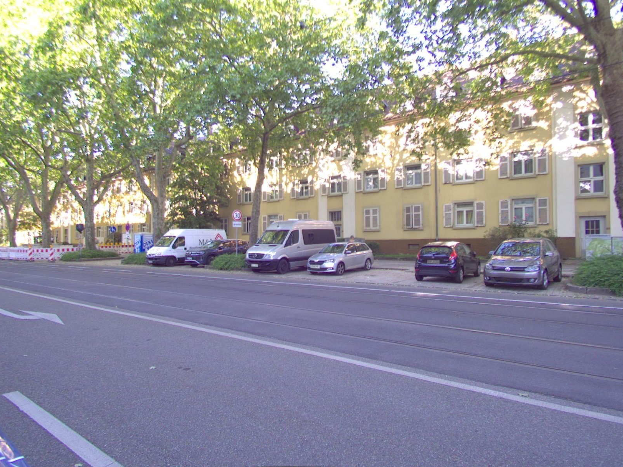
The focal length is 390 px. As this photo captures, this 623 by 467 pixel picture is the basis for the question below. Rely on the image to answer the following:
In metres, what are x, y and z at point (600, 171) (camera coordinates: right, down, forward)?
(17.30, -3.65, 24.19)

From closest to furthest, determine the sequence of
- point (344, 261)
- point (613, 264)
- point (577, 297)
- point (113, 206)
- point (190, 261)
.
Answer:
point (577, 297), point (613, 264), point (344, 261), point (190, 261), point (113, 206)

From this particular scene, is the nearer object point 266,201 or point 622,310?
point 622,310

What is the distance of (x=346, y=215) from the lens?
1246 inches

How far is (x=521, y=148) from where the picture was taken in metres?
24.6

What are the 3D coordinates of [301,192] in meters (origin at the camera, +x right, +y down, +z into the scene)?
(-0.92, -3.64, 35.41)

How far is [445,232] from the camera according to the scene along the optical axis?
27180mm

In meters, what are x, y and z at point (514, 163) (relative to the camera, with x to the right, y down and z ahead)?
(12.80, -4.31, 25.16)

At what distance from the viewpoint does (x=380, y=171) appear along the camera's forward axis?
3005 cm

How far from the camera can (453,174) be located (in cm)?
2694

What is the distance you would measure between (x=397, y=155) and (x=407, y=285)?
1720 centimetres

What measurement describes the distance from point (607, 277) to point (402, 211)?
58.5ft

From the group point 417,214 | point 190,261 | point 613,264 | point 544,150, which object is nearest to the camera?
point 613,264

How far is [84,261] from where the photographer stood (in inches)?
1247

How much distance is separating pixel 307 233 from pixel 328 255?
2.10 meters

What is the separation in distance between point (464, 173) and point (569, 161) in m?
5.80

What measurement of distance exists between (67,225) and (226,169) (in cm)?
3861

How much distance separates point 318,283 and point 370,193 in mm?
17553

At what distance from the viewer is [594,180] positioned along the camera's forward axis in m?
22.5

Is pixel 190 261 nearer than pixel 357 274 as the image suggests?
No

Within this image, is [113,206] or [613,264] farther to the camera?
[113,206]

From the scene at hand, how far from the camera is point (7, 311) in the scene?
819 centimetres

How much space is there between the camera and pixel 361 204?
1221 inches
